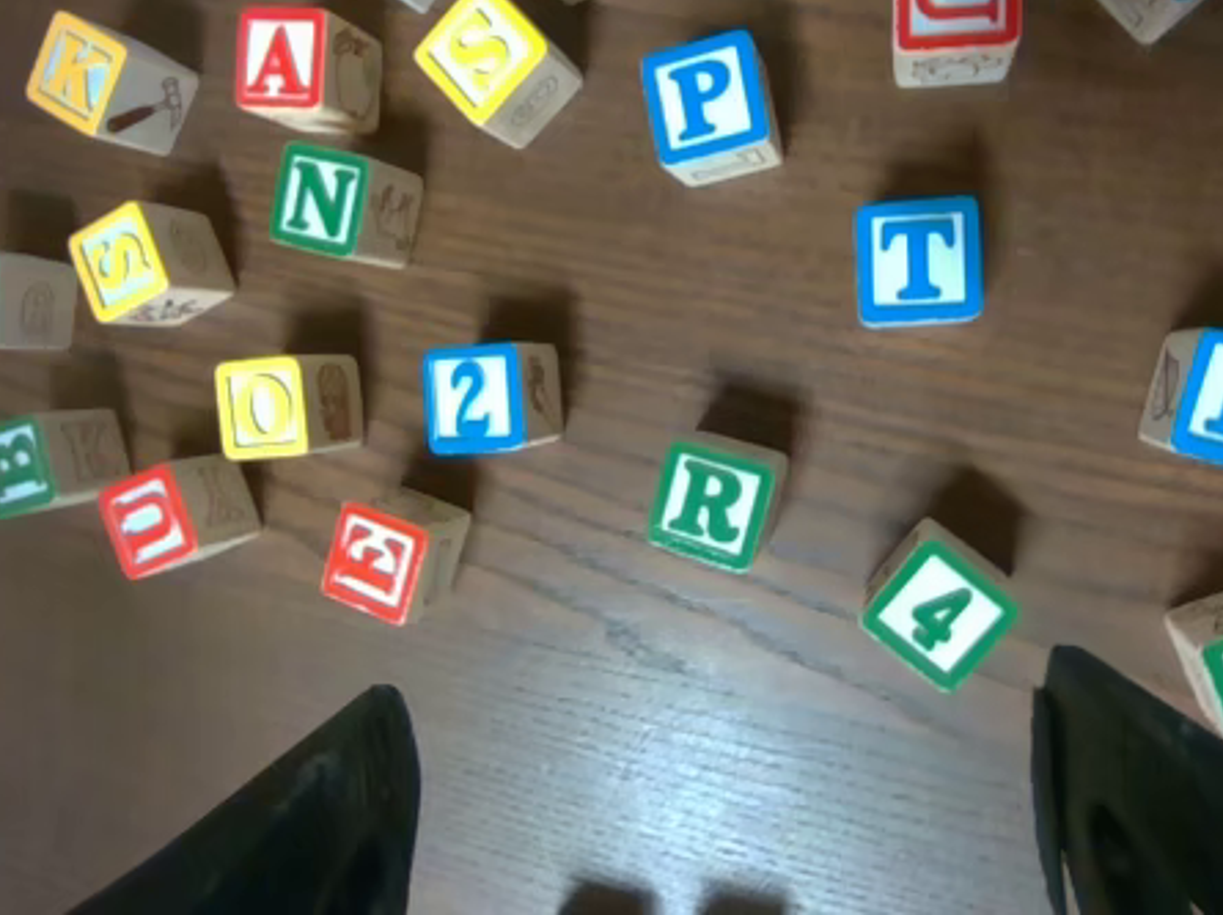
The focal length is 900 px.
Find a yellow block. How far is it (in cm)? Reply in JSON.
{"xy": [485, 48], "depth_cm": 24.5}
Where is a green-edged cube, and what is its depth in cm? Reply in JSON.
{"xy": [718, 493], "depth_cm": 23.8}
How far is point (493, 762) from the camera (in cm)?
29.1
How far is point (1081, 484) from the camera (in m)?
0.246
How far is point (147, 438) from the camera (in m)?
0.314
